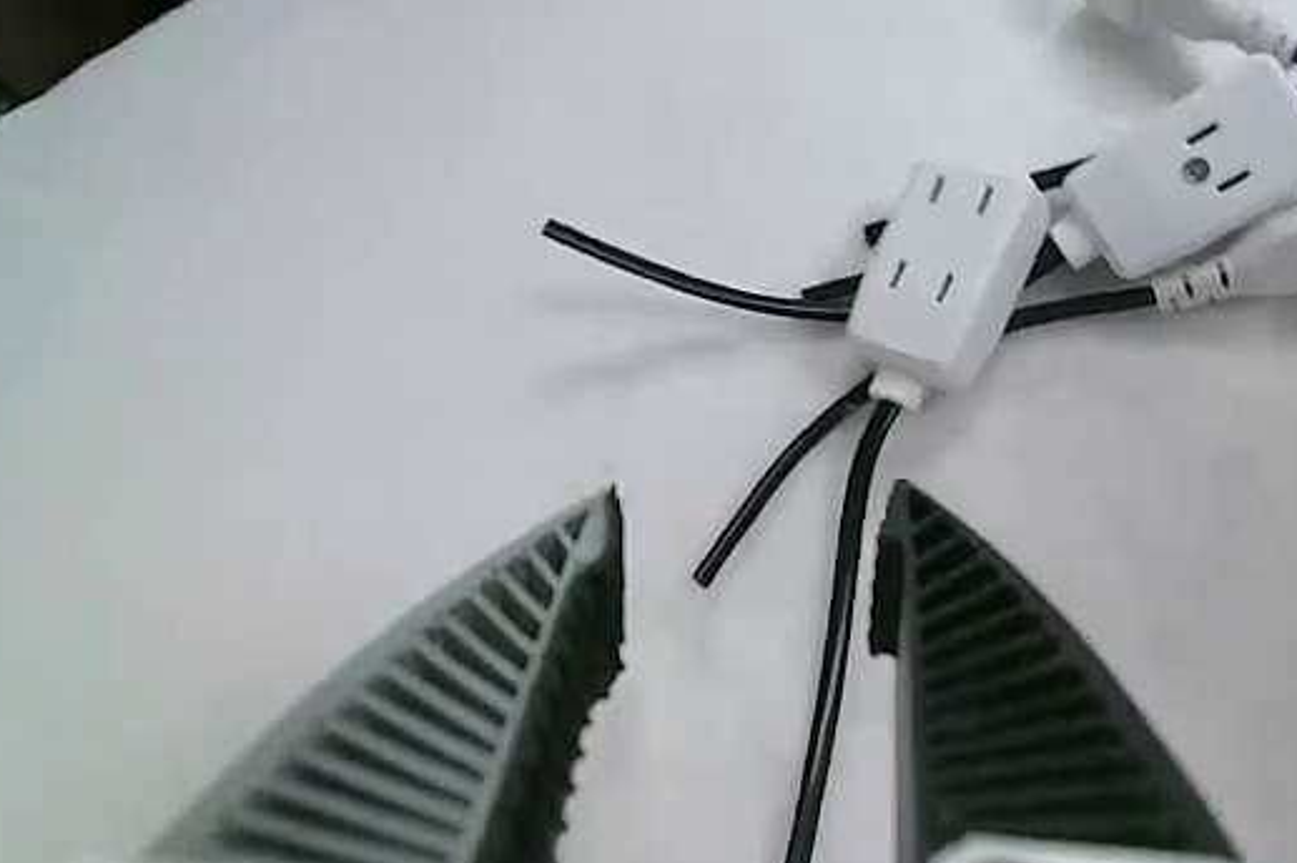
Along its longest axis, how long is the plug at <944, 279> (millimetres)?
roughly 50 millimetres
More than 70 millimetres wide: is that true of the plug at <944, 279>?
no
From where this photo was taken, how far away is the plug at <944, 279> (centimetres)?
roughly 22.6 centimetres
